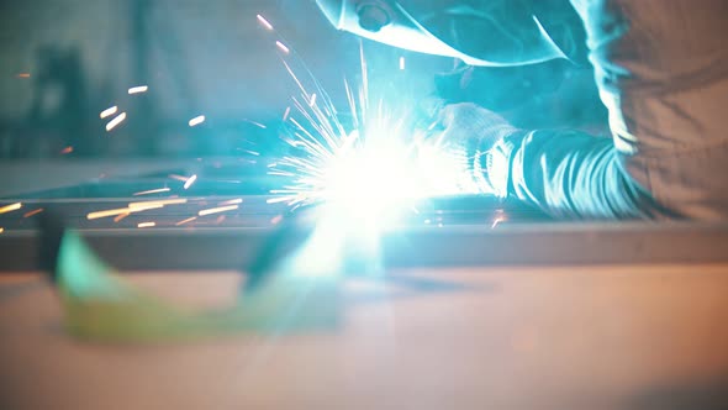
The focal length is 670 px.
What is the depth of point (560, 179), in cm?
61.6
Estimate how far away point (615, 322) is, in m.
0.389
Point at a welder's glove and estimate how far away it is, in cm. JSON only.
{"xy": [476, 143], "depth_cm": 77.8}
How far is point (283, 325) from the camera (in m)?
0.394
